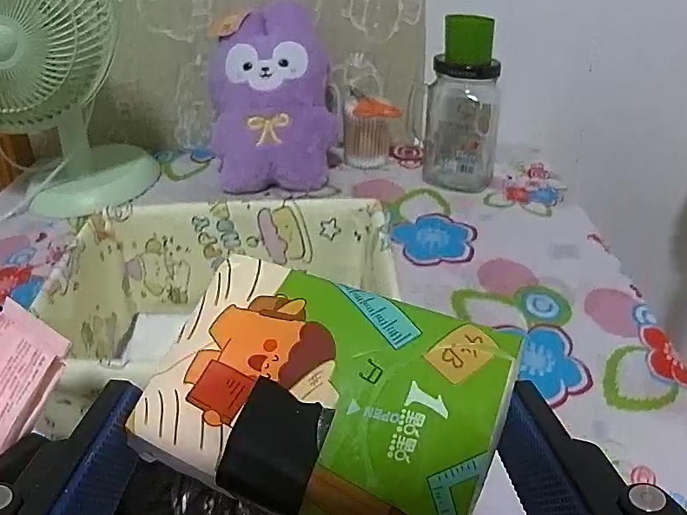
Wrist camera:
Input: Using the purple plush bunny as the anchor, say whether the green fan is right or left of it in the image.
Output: left
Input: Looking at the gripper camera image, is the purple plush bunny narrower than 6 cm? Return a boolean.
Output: false
